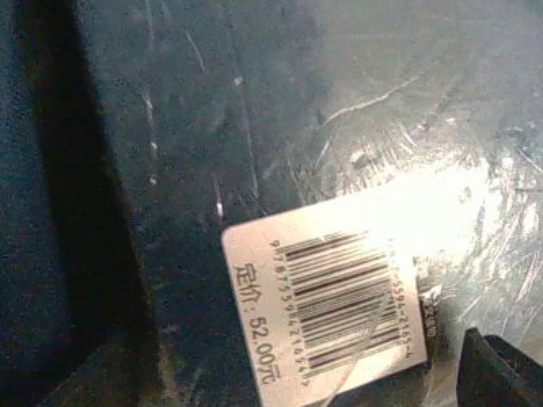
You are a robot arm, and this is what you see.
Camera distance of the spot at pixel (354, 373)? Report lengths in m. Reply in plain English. Approximately 0.099m.
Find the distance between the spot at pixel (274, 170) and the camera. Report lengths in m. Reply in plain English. Looks like 0.089m.
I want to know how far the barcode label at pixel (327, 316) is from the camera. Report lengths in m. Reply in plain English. Around 0.095m.
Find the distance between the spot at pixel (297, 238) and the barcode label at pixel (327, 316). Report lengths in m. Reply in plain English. Estimated: 0.016m.
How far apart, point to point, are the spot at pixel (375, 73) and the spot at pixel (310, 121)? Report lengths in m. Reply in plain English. It's about 0.014m.
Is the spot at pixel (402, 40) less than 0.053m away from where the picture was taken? no
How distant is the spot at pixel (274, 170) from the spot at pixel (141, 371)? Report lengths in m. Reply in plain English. Around 0.046m.
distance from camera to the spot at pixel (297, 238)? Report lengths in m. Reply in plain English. I'd estimate 0.091m.
